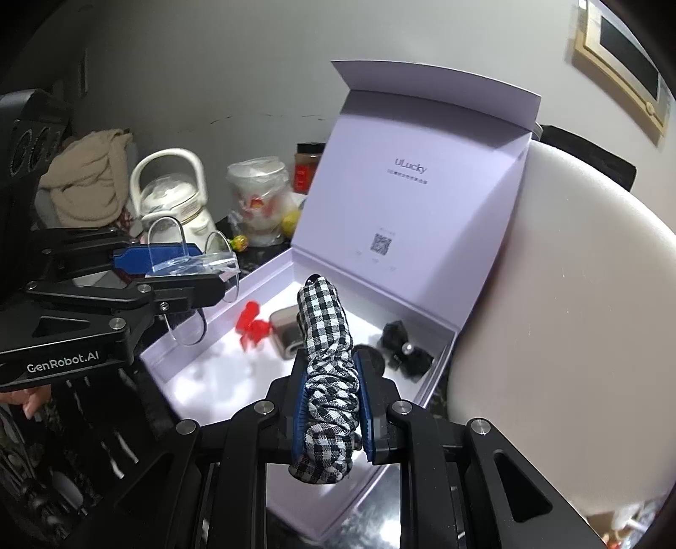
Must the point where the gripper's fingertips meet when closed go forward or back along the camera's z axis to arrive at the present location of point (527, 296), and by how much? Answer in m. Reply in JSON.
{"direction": "forward", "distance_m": 0.021}

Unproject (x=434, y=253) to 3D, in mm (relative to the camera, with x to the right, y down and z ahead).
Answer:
(99, -34, 239)

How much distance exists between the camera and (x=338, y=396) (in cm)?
8.9

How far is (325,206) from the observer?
0.966ft

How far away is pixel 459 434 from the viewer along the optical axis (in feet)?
0.219

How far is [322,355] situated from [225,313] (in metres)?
0.207

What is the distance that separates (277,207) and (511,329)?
0.357 meters

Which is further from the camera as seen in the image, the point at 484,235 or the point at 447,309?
the point at 447,309

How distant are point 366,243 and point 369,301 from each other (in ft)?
0.214

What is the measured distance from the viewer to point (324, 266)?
30.5cm

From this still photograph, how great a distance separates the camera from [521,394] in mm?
144

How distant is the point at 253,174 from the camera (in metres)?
0.345

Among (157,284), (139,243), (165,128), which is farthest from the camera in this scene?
(165,128)

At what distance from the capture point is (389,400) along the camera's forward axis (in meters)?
0.084

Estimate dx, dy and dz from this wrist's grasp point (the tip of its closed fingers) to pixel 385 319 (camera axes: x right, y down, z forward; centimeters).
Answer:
(5.8, -0.1, 15.8)

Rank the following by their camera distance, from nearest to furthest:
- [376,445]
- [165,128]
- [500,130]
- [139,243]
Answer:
1. [376,445]
2. [139,243]
3. [500,130]
4. [165,128]

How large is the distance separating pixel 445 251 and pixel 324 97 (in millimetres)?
403

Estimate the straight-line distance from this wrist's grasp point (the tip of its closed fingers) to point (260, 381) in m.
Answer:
0.152

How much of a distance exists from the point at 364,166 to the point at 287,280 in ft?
0.577

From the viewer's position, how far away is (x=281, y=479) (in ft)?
0.583

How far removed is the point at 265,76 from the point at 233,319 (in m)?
0.526

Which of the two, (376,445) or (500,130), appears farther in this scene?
(500,130)

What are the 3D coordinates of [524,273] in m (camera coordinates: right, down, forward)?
(0.144, -0.011, 0.158)

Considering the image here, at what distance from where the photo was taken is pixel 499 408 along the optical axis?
164 millimetres

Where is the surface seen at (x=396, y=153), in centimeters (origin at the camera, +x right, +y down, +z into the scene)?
(6.8, -14.4, 24.6)

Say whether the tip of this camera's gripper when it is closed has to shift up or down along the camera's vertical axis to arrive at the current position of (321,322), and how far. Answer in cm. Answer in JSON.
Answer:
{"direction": "up", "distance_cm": 2.2}

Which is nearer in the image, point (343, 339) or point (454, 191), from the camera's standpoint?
point (343, 339)
